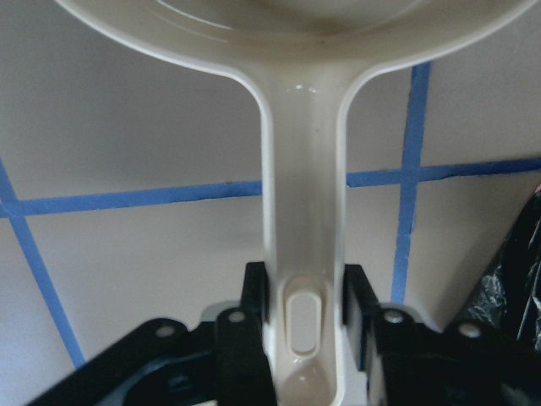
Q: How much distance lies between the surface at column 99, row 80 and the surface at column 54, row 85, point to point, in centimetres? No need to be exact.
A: That's roughly 2 centimetres.
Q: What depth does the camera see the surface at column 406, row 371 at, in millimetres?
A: 85 millimetres from the camera.
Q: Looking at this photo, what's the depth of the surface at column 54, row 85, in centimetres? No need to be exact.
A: About 20 centimetres from the camera.
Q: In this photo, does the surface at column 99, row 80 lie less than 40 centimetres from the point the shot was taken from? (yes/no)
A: Yes.
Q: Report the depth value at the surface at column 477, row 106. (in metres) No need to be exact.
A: It's roughly 0.21 metres from the lens.
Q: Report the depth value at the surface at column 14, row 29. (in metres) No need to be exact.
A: Somewhere near 0.19 metres.
